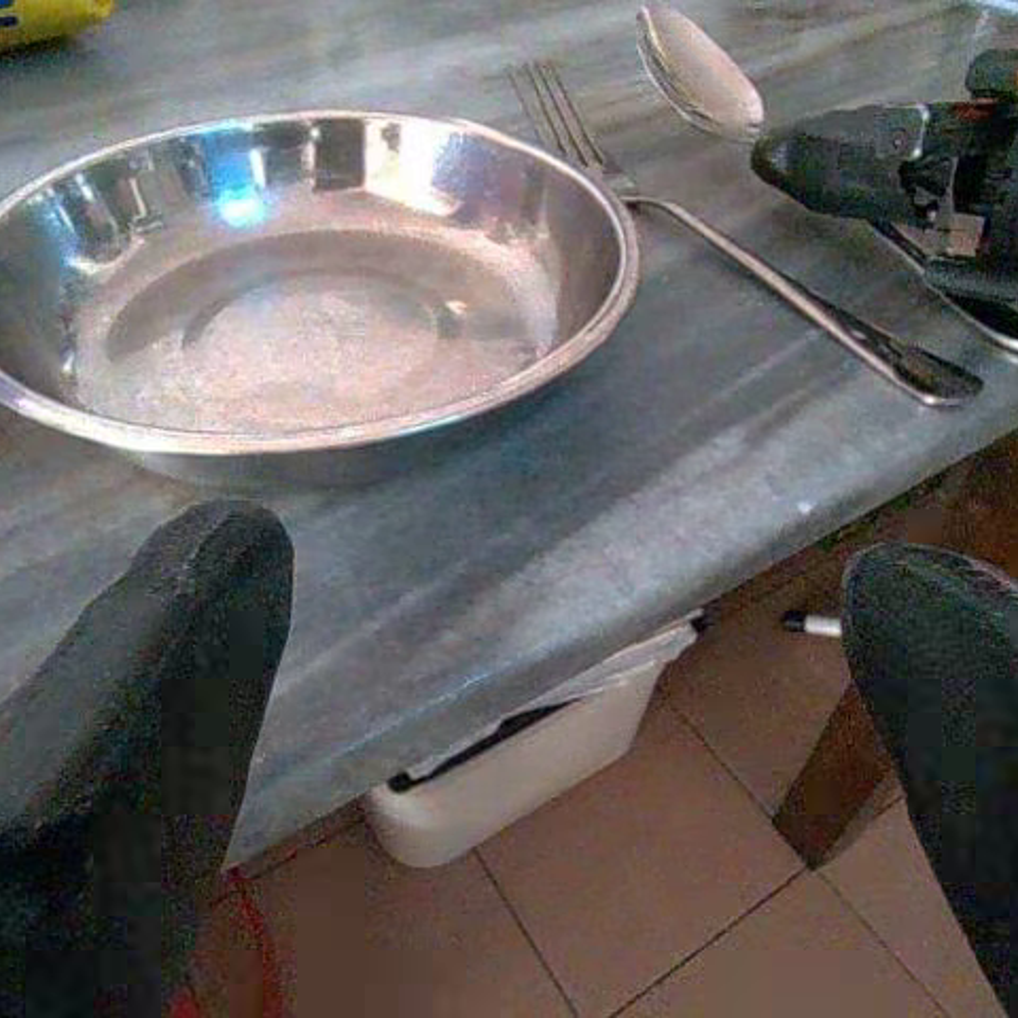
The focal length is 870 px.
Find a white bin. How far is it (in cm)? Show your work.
Pixel: (480, 794)
Endpoints: (380, 842), (652, 691)
Span in pixels = sqrt((652 - 380)^2 + (842 - 691)^2) = 311 px
Physical span: about 27.5 cm
Depth = focal length * physical span / span in pixels = 870 * 27.5 / 311 = 76.9 cm
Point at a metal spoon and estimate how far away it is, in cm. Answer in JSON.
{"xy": [692, 68], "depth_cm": 32.1}
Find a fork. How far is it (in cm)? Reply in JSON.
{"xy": [913, 370], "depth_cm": 23.3}
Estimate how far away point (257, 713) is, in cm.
9.2
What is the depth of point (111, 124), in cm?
34.8
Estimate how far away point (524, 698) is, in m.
0.172
